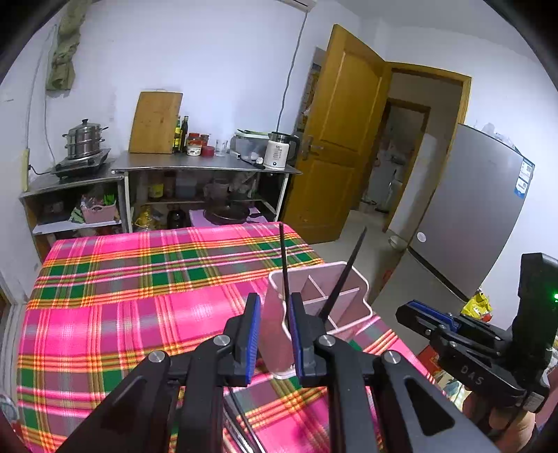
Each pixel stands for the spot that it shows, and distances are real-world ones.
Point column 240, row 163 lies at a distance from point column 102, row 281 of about 1.15 m.
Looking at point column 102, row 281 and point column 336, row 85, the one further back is point column 336, row 85.
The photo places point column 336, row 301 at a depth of 0.30 m.
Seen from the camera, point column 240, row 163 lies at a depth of 1.30 m.
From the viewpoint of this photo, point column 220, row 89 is 1.21 m away.
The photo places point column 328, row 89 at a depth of 1.21 m.
